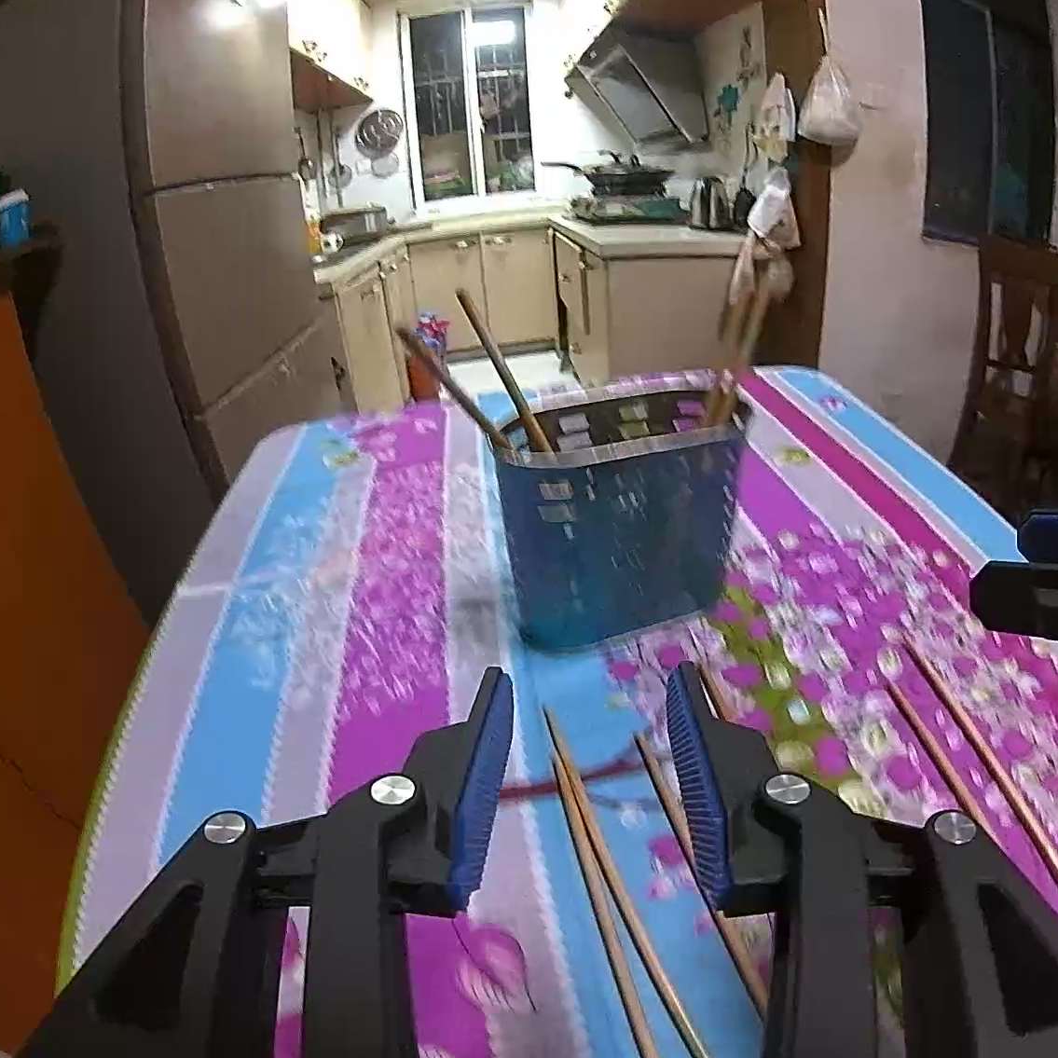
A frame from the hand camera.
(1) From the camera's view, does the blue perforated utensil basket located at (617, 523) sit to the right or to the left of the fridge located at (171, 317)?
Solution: right
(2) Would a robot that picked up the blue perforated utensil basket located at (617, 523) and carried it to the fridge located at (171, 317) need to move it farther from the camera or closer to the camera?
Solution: farther
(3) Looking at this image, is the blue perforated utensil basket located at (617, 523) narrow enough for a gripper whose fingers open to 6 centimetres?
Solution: no
